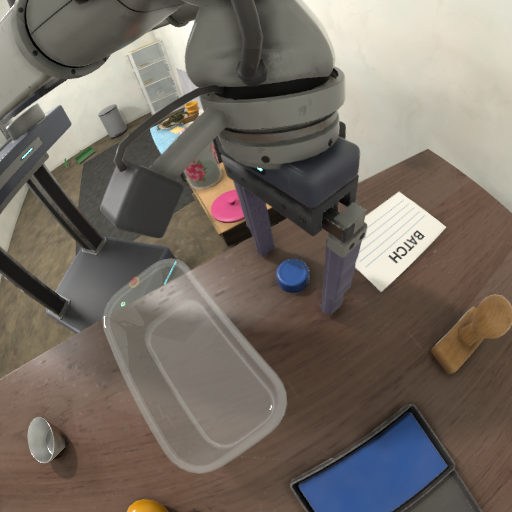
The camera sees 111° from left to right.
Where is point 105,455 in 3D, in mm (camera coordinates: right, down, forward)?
(-144, 191, 172)

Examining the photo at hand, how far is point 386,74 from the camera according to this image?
1.443 feet

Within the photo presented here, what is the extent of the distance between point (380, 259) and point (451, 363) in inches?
4.86

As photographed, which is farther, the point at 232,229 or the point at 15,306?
the point at 15,306

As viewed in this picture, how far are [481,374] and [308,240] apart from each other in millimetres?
225

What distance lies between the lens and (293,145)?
0.104 m

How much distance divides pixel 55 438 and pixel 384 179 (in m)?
0.492

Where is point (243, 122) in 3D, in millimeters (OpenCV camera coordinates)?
(-5, -53, 95)

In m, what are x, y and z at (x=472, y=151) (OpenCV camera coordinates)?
(0.415, -0.201, 0.357)

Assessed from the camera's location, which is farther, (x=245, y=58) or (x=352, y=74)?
(x=352, y=74)

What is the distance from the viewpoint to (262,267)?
26.7cm

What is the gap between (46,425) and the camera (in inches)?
7.19

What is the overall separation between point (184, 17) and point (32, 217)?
9.455ft

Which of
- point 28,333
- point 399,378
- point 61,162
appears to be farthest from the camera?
point 61,162

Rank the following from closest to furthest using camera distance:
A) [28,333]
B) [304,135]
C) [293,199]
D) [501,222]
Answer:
[304,135]
[293,199]
[501,222]
[28,333]

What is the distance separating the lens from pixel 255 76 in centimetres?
7.6

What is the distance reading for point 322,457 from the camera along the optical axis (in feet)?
0.511

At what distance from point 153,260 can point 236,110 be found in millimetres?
1000

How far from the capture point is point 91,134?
267.0cm

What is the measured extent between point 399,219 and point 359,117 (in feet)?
1.601

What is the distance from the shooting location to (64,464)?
0.534 ft

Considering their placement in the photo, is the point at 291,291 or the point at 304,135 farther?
the point at 291,291

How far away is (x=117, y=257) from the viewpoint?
41.52 inches
